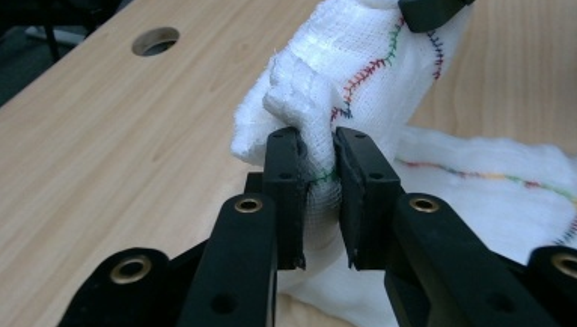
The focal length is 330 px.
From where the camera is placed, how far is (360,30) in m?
0.123

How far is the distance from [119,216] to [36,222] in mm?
60

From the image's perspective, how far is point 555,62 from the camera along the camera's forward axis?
24.3cm

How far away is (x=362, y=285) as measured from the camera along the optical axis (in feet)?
0.541

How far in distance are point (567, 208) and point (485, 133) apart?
7.1cm

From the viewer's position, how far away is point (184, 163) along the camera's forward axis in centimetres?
23.3

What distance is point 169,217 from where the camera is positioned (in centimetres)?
20.9

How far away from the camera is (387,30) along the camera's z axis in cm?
12.4

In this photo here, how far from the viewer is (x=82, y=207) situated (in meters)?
0.223

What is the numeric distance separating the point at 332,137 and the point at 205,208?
0.441 ft

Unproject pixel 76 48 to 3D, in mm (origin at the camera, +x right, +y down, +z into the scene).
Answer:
(-223, -120, 345)

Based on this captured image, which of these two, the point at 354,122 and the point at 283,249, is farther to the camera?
the point at 354,122

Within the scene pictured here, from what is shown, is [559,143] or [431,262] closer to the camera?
[431,262]

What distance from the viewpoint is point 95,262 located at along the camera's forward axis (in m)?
0.198

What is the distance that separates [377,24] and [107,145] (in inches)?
8.71

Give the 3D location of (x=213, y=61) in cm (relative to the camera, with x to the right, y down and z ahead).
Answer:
(-6.9, -9.4, 30.0)

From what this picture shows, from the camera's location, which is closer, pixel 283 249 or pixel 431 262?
pixel 431 262

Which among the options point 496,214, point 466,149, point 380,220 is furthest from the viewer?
point 466,149

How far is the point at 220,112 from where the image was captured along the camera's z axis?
259 millimetres

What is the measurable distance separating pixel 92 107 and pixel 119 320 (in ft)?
0.932

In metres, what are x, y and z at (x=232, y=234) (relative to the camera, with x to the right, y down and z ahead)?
(-0.011, 0.014, 0.064)

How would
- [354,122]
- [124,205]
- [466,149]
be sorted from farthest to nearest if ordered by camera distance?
[124,205], [466,149], [354,122]

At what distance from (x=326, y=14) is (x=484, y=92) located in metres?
0.172
